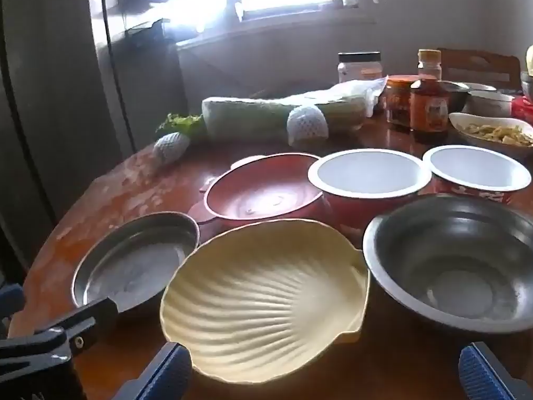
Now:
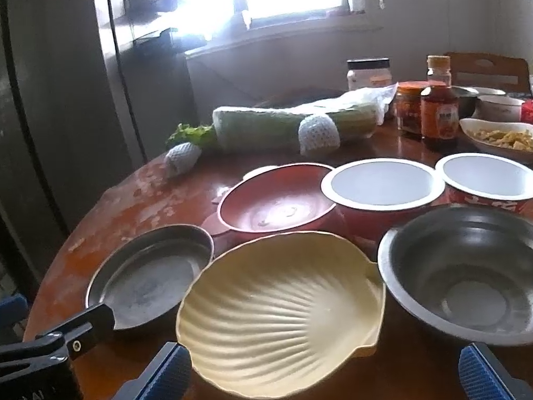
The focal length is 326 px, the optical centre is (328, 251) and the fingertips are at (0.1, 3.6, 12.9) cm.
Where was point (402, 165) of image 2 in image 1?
[389, 155]
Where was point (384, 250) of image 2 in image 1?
[369, 238]
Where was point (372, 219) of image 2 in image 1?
[358, 207]
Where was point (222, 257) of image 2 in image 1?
[207, 243]
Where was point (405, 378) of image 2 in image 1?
[389, 365]
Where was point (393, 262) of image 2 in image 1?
[379, 250]
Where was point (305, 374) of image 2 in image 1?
[289, 360]
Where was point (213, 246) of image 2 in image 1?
[199, 233]
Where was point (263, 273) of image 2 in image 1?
[249, 260]
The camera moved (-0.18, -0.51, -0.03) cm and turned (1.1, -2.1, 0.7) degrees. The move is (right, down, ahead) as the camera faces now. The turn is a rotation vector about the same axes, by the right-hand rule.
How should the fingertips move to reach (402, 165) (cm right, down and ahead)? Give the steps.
Match in image 1: (389, 155)
Lens distortion: small
With the camera's turn undone = (389, 155) rotated by (-1.1, 2.1, -0.7) degrees = (400, 160)
Parallax in y = 160 - 165 = -5 px, too small to triangulate
Depth by eye ~ 31.4 cm
Right of the camera ~ 7.4 cm
Down from the camera ~ -8.7 cm
Offset = (right, down, depth) - fingertips = (7.4, -8.7, 31.4) - (0.1, 3.6, 12.9) = (7.3, -12.3, 18.5) cm
Between the fingers? no
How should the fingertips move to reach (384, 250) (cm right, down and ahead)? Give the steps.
Match in image 1: (369, 238)
Lens distortion: small
With the camera's turn undone = (369, 238) rotated by (-1.1, 2.1, -0.7) degrees = (381, 244)
Parallax in y = 244 - 250 = -6 px, too small to triangulate
Depth by eye ~ 21.5 cm
Right of the camera = (x - centre x) * depth / focal length = (384 - 328) * 21.5 / 326 = 3.7 cm
Down from the camera = (y - centre y) * depth / focal length = (250 - 251) * 21.5 / 326 = -0.1 cm
Offset = (right, down, depth) - fingertips = (3.7, -0.1, 21.5) - (0.1, 3.6, 12.9) = (3.6, -3.7, 8.6) cm
Between the fingers? no
